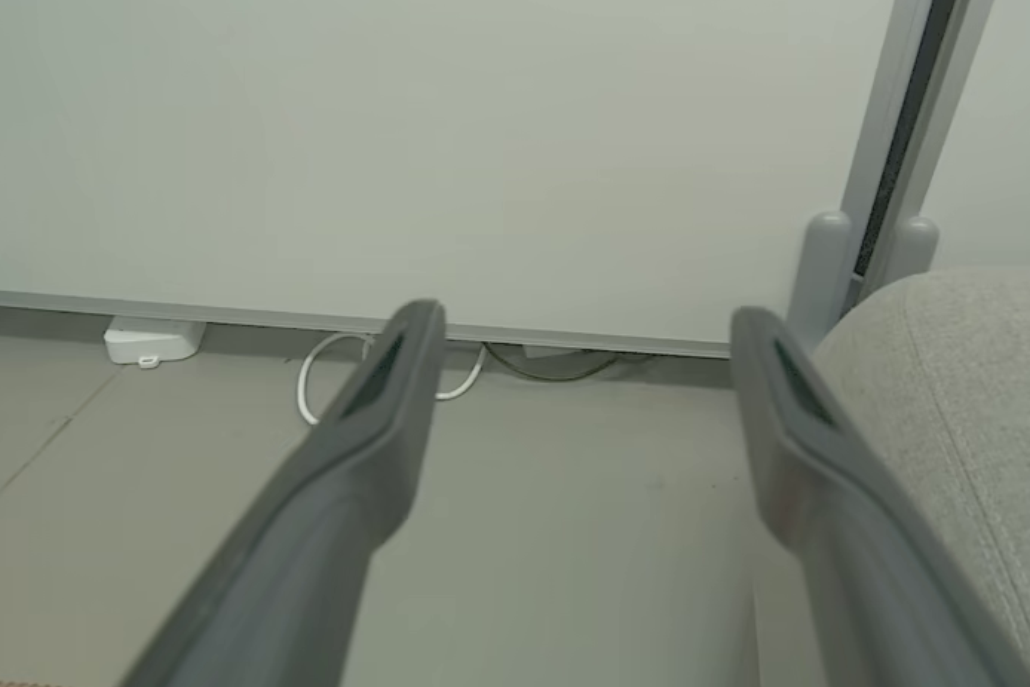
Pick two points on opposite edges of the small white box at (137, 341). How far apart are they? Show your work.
Physical span ≈ 9.8 cm
Edge pixels: (104, 339), (197, 346)
Span in pixels = √((197 - 104)² + (346 - 339)²) = 93 px
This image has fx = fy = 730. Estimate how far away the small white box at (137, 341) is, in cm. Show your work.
Distance = focal length · physical span / span in pixels = 730 · 9.8 / 93 = 76.9 cm
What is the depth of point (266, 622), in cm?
6.1
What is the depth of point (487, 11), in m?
0.58
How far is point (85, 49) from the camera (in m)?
0.62
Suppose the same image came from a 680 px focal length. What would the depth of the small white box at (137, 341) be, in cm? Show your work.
Distance = focal length · physical span / span in pixels = 680 · 9.8 / 93 = 71.7 cm
